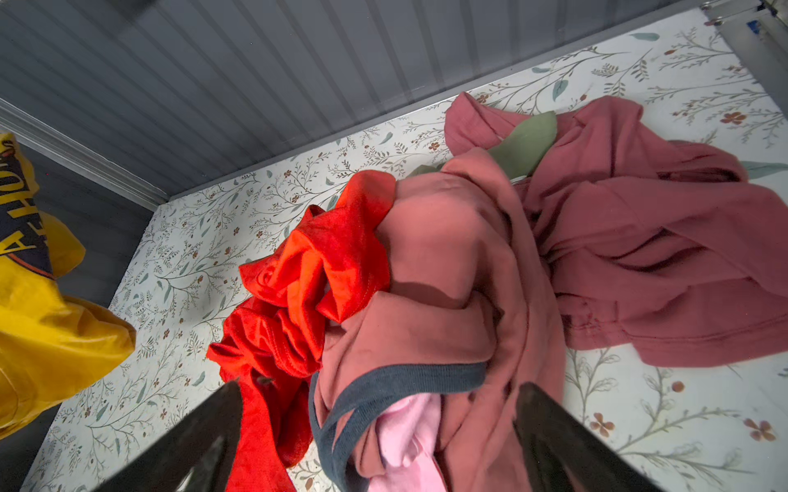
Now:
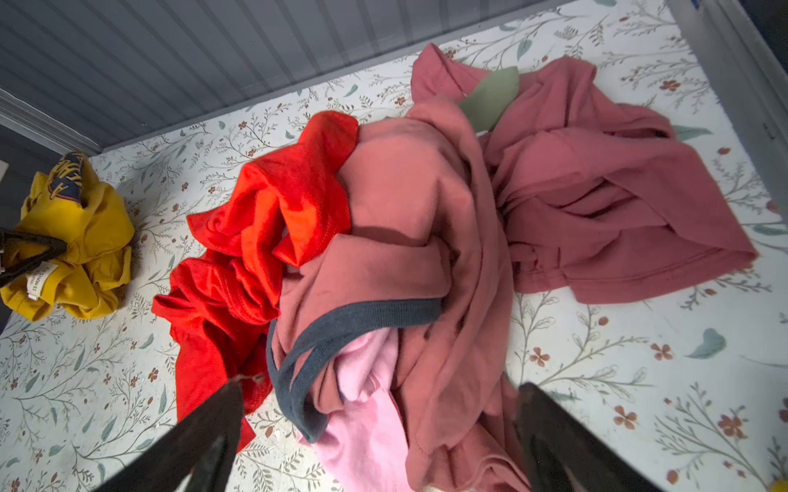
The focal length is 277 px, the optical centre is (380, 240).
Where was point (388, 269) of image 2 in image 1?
[429, 332]
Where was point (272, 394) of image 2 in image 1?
[313, 444]
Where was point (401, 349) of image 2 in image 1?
[444, 411]
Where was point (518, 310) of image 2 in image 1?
[572, 368]
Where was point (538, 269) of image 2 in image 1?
[592, 323]
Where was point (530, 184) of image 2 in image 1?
[577, 236]
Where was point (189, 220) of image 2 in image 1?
[241, 270]
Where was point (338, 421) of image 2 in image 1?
[380, 484]
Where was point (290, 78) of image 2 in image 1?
[330, 129]
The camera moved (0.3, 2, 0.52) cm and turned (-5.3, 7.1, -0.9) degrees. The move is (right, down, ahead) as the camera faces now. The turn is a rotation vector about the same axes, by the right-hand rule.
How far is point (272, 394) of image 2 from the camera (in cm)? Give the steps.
In image 1: (313, 444)
Lens distortion: small, but non-square pixels can throw off triangulation
Estimated depth ≈ 29.8 cm
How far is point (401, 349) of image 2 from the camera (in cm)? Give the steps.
In image 1: (444, 411)
Lens distortion: small, but non-square pixels can throw off triangulation
Estimated depth ≈ 21.8 cm
